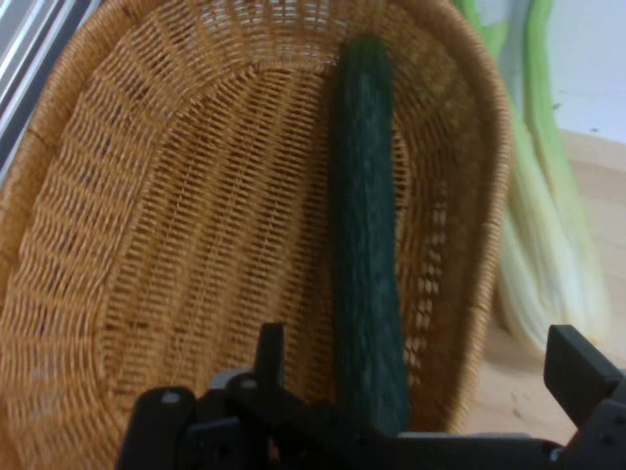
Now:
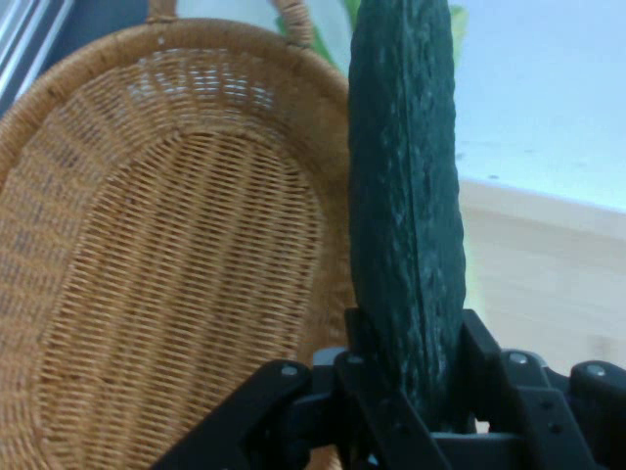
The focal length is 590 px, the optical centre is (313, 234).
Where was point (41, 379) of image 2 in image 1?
[106, 325]
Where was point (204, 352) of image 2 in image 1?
[283, 304]
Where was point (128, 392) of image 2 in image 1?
[201, 343]
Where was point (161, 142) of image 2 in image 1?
[235, 78]
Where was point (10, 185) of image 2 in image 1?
[79, 111]
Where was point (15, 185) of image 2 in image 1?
[84, 111]
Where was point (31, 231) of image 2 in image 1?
[98, 165]
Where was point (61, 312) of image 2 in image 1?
[128, 254]
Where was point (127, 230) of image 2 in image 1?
[199, 170]
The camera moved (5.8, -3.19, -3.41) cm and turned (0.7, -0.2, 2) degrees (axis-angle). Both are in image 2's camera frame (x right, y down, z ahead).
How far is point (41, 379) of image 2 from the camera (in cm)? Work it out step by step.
Same point in image 1: (106, 325)
Lens distortion: small
Without the rotation = (106, 325) rotated by (-0.7, 0.2, -2) degrees = (111, 339)
Shift in x = 111 - 41 = 70 px
Pixels from centre = 111 - 313 = -202 px
Depth = (focal length * move right - pixels from centre * move ahead) / shift = (590 * 5.8 - (-202) * (-3.41)) / 70 = (3422 - 688.82) / 70 = 2733.18 / 70 = 39.0 cm
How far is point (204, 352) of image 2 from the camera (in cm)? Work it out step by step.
Same point in image 1: (283, 304)
Lens distortion: small
Without the rotation = (283, 304) rotated by (-0.7, 0.2, -2) degrees = (288, 312)
Shift in x = 288 - 204 = 84 px
Pixels from centre = 288 - 313 = -25 px
Depth = (focal length * move right - pixels from centre * move ahead) / shift = (590 * 5.8 - (-25) * (-3.41)) / 84 = (3422 - 85.25) / 84 = 3336.75 / 84 = 39.7 cm
